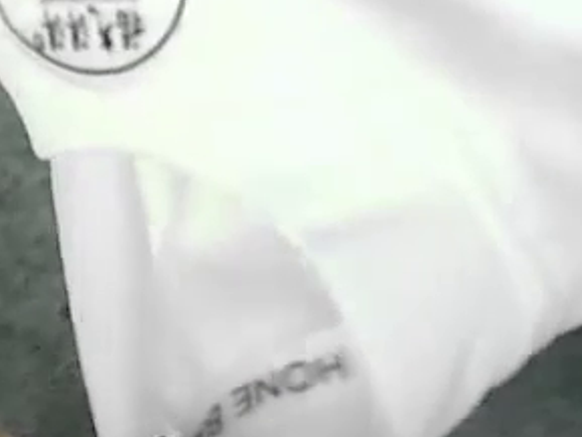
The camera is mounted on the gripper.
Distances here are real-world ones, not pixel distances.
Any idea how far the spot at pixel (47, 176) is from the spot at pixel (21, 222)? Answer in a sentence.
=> The straight-line distance between the spot at pixel (47, 176) and the spot at pixel (21, 222) is 0.012 meters.
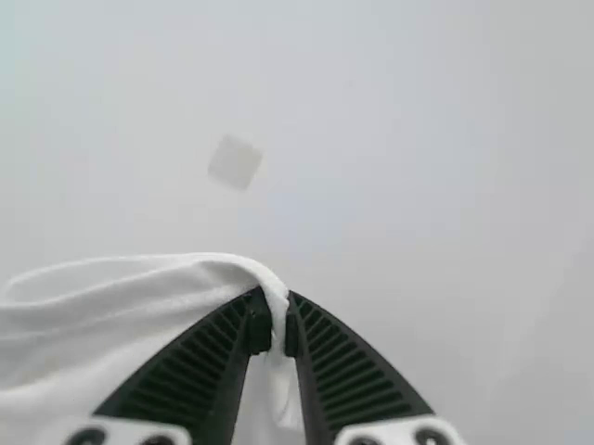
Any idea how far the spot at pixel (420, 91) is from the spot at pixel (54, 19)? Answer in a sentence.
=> The straight-line distance between the spot at pixel (420, 91) and the spot at pixel (54, 19) is 0.422 meters.
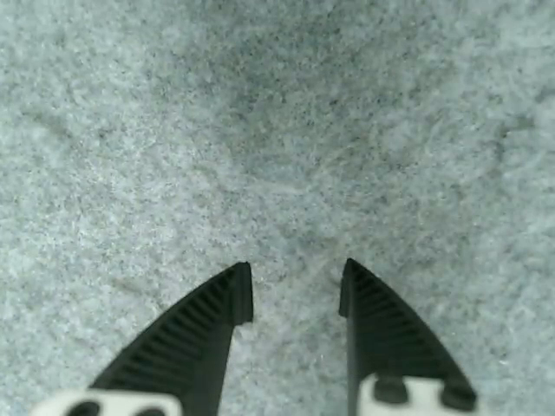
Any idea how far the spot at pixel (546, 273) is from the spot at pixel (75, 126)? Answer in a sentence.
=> The straight-line distance between the spot at pixel (546, 273) and the spot at pixel (75, 126) is 0.209 meters.
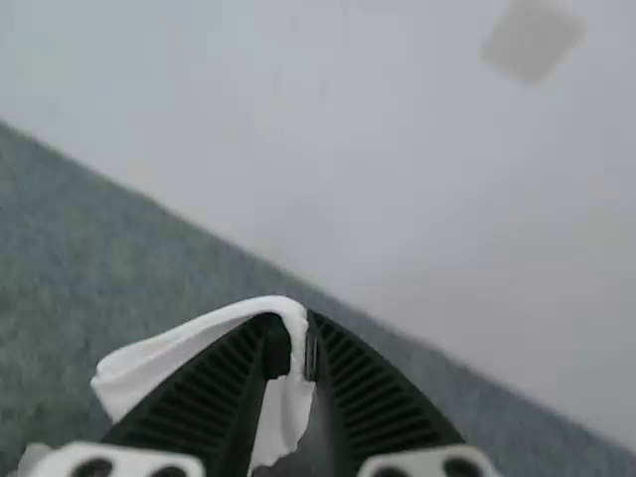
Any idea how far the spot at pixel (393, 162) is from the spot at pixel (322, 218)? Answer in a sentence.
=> The straight-line distance between the spot at pixel (393, 162) and the spot at pixel (322, 218) is 0.111 meters.
